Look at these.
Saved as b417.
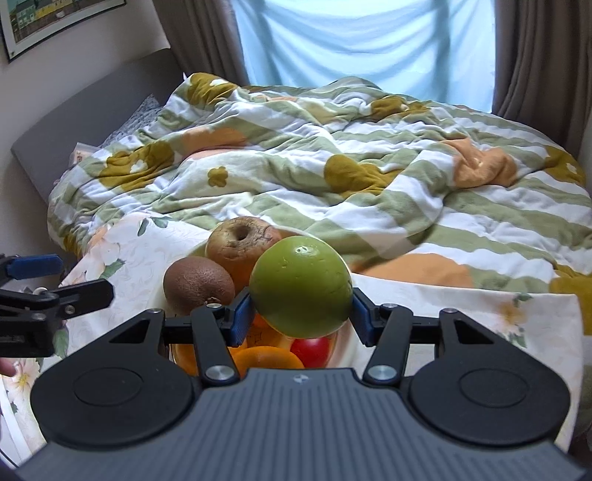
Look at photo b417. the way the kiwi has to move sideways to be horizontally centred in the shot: right.
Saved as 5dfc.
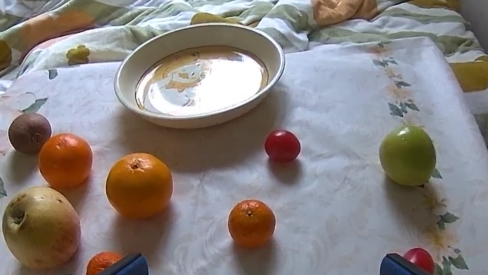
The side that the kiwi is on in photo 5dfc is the left.
